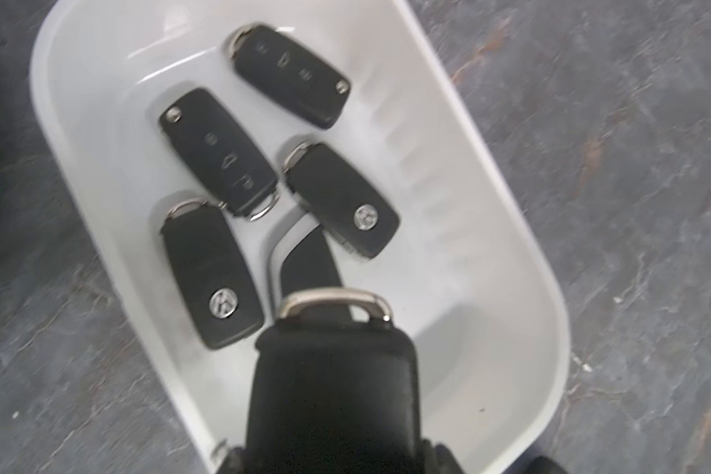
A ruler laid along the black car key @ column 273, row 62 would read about 7.2 cm.
